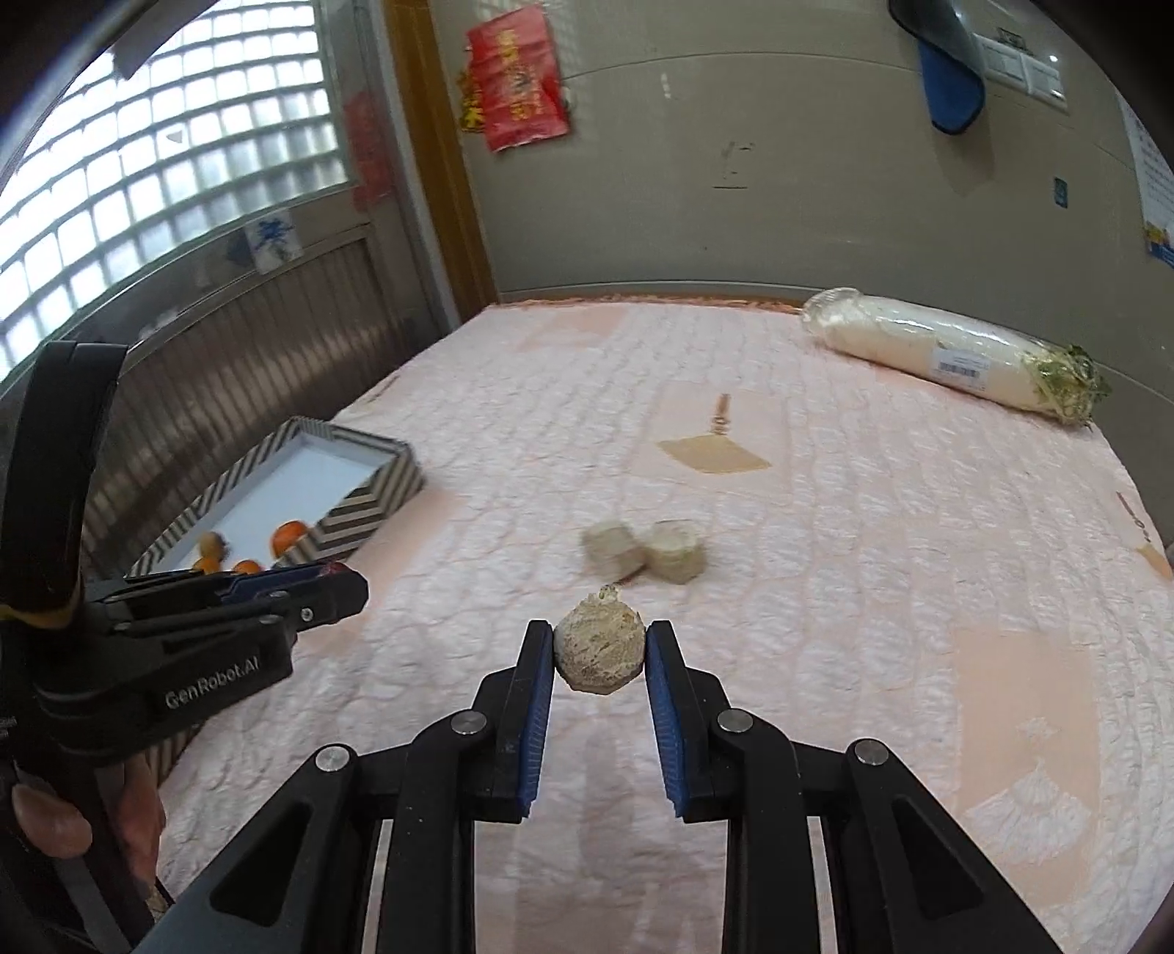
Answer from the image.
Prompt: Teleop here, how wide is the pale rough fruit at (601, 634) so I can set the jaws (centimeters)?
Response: approximately 2.6 cm

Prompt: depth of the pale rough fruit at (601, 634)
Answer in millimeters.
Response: approximately 116 mm

